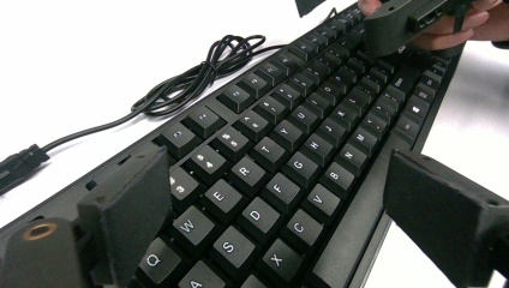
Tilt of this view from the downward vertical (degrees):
39
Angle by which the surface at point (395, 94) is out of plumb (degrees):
88
